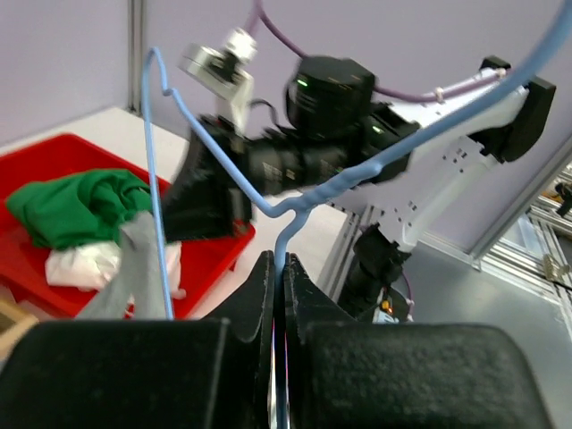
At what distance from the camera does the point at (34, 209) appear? 49.6 centimetres
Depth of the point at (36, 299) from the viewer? 47.0 centimetres
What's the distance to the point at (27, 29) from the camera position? 66.0 centimetres
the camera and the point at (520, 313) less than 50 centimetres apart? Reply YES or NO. NO
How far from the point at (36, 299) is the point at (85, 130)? 50.5 centimetres
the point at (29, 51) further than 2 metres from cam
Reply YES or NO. NO
